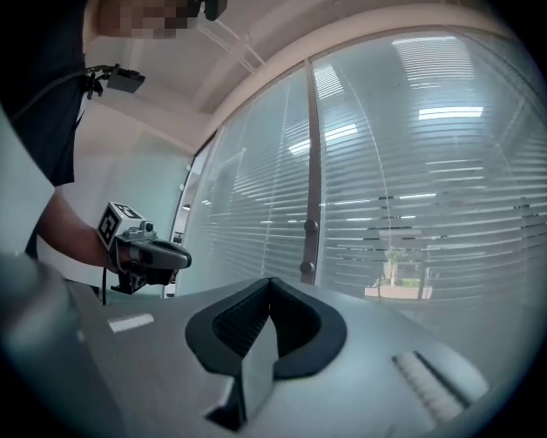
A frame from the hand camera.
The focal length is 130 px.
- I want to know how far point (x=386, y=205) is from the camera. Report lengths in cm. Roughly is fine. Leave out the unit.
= 23
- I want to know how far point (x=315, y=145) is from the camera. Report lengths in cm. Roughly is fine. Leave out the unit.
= 40
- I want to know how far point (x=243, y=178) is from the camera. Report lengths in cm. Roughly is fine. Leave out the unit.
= 64
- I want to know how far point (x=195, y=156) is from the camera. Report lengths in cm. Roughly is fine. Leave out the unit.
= 178
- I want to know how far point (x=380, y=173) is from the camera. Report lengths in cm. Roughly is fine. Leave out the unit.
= 25
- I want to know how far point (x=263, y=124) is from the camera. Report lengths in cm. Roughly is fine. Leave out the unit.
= 67
